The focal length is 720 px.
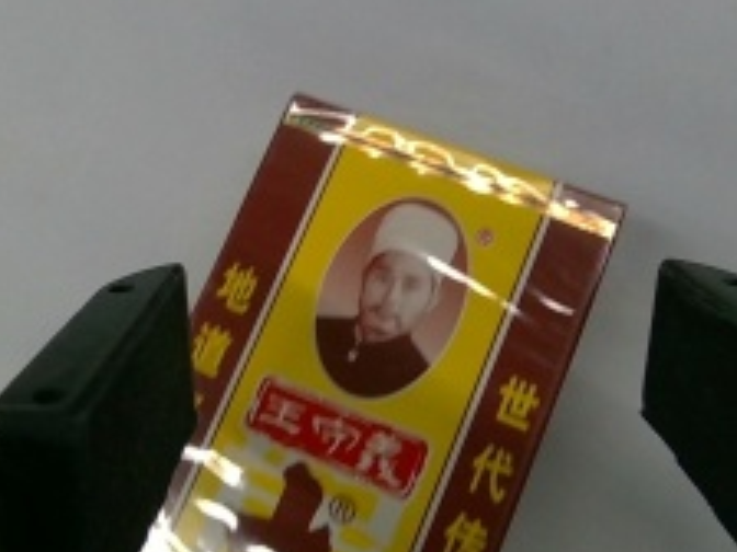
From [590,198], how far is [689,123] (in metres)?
0.039

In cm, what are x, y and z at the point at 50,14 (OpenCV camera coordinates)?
(-7.2, -5.9, 15.9)

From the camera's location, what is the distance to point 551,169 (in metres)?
0.138

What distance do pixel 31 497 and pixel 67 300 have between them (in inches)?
3.51

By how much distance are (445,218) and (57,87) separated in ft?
0.315

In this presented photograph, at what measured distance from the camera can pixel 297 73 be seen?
14.8 cm

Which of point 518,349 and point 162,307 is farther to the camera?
point 518,349

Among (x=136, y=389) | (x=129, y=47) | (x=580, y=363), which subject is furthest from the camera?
(x=129, y=47)

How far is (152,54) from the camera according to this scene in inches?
6.05

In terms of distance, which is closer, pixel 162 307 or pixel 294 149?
pixel 162 307

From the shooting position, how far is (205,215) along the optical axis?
0.145m

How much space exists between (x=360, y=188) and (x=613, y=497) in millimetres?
69

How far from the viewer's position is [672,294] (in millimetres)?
90

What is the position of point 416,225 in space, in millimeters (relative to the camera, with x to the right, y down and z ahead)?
(8, -8, 116)

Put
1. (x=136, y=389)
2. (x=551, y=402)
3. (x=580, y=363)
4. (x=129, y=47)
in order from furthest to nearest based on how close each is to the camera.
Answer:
1. (x=129, y=47)
2. (x=580, y=363)
3. (x=551, y=402)
4. (x=136, y=389)

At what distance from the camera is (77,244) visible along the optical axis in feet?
0.485

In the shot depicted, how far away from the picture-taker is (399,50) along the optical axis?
14.6cm

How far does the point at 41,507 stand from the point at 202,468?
0.163 ft

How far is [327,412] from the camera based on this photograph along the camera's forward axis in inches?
4.39

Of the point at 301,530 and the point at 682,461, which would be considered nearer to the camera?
the point at 682,461

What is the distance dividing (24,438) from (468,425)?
65mm

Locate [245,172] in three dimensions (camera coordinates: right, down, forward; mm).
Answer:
(-25, -21, 146)

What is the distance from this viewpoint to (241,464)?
4.40 inches
